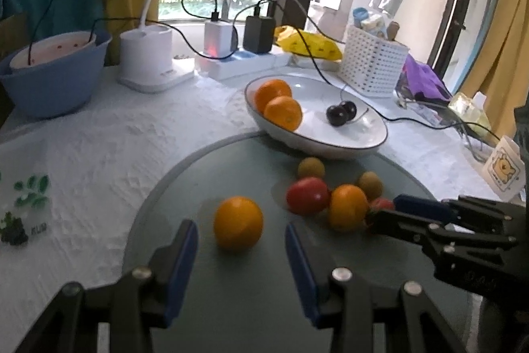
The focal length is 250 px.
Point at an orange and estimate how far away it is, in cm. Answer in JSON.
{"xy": [238, 224], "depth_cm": 14.5}
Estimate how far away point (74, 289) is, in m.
0.063
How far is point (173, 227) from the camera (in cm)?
16.6
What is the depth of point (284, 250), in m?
0.163
